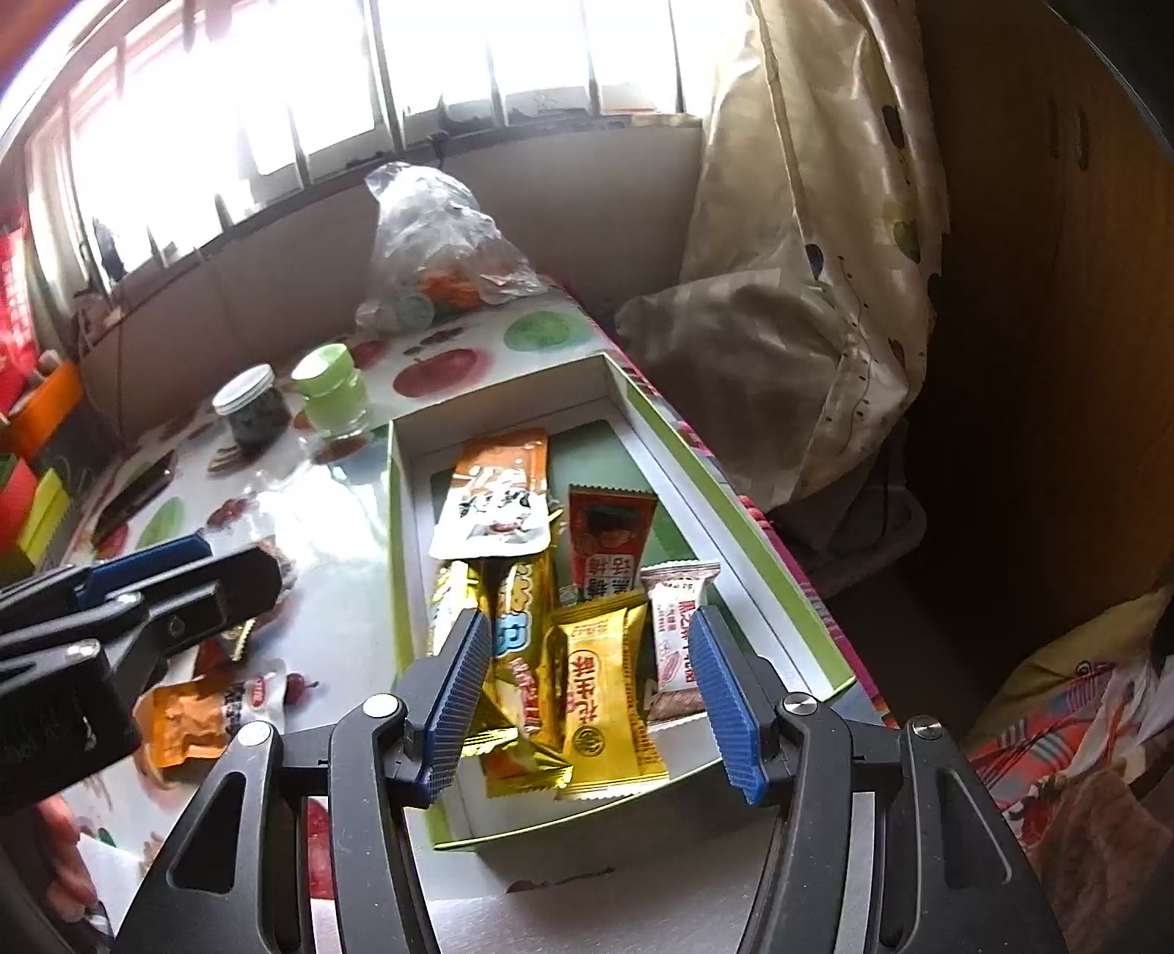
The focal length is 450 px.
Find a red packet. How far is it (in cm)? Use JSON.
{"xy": [606, 540], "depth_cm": 18.8}
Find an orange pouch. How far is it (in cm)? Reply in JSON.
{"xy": [500, 492], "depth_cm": 22.6}
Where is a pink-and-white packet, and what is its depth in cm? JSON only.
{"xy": [676, 624], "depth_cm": 16.6}
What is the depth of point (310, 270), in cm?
48.4
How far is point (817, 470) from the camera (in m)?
0.481
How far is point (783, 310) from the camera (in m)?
0.486
